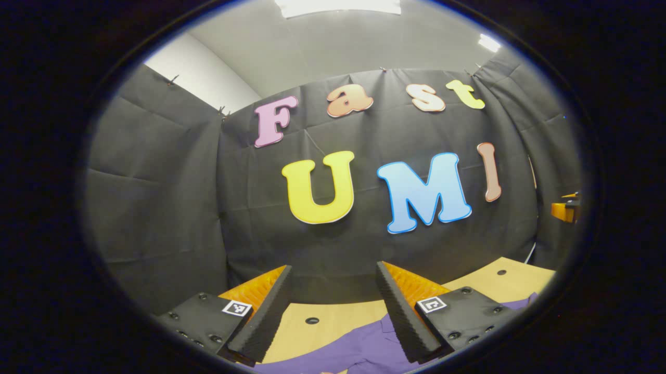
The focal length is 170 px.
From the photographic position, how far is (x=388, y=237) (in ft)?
2.276

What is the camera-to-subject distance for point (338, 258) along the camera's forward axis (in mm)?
732

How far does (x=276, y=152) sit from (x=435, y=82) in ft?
4.196

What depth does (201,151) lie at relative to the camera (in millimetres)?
935

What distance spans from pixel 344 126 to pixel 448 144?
60.1cm

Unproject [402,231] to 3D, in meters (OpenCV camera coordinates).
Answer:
(0.312, 0.213, 0.677)

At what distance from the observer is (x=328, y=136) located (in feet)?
2.993

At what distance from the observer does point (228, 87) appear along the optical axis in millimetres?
2028

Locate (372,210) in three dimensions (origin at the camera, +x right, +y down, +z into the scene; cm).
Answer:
(18.4, 10.4, 74.2)

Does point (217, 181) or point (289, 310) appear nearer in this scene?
point (289, 310)

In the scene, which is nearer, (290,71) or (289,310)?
(289,310)

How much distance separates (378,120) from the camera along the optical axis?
843 mm

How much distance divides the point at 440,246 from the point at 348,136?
0.806 m

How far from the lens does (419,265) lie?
0.629m

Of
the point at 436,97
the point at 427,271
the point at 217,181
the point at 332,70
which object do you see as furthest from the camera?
the point at 332,70

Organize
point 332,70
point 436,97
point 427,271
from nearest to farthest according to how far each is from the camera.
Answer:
1. point 427,271
2. point 436,97
3. point 332,70

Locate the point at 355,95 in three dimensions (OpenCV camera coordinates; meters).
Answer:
(0.148, -0.708, 0.929)

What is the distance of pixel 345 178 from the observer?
815 millimetres

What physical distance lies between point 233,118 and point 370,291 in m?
1.728

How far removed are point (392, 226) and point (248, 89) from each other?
392.0cm

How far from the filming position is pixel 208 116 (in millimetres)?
1011

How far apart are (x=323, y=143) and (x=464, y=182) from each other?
80.4cm

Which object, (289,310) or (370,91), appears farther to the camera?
(370,91)
